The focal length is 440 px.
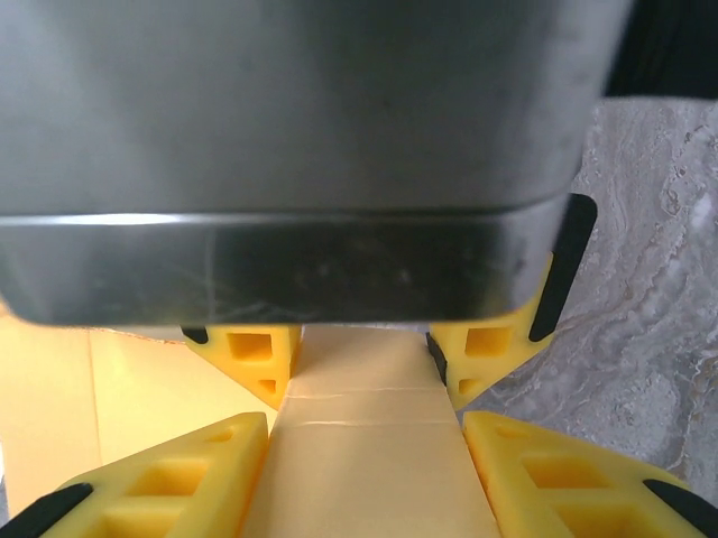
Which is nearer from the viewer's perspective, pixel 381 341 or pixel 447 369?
pixel 447 369

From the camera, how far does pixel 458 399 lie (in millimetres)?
118

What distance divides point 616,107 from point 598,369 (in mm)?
212

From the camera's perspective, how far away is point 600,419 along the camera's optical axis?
11.27 inches

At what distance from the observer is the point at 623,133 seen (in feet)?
1.13

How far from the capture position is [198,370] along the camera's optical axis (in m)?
0.18

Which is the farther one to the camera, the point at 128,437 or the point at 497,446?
the point at 128,437

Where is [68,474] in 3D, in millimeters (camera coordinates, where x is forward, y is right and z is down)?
(189, -127, 90)

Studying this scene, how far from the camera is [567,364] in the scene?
29.3cm

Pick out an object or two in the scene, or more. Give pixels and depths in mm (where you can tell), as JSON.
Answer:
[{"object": "paper box", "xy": [365, 483], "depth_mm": 77}, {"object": "blurred grey housing", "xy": [293, 168]}]

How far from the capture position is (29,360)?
0.563 ft

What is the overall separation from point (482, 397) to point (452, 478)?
8.56 inches

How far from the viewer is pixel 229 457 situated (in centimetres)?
7.2

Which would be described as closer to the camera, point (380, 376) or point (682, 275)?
point (380, 376)

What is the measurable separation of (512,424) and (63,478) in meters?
0.20

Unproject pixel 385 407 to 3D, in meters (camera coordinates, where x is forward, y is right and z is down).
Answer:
(0.099, 0.006, 0.031)

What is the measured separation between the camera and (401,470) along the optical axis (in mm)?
80

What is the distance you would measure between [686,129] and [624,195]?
0.09 metres
